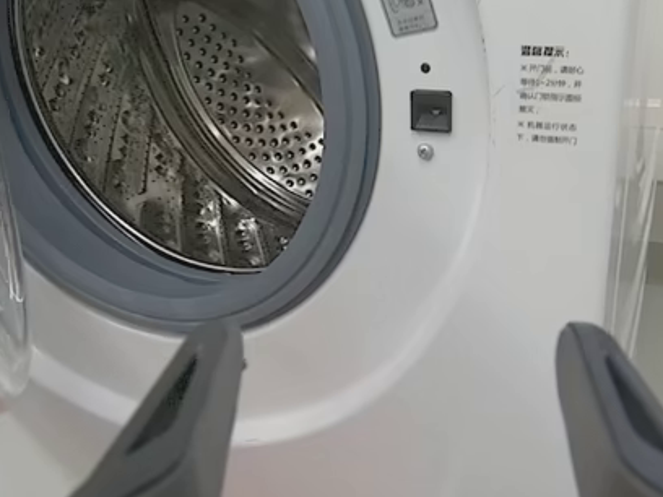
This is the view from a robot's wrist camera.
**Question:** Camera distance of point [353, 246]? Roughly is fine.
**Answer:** 48 cm.

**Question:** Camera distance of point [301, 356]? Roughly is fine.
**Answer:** 53 cm.

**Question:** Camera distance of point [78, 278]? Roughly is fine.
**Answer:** 59 cm.

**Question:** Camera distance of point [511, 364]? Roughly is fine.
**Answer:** 44 cm.

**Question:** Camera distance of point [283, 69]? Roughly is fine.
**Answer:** 84 cm.

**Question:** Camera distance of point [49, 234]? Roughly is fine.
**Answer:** 60 cm.

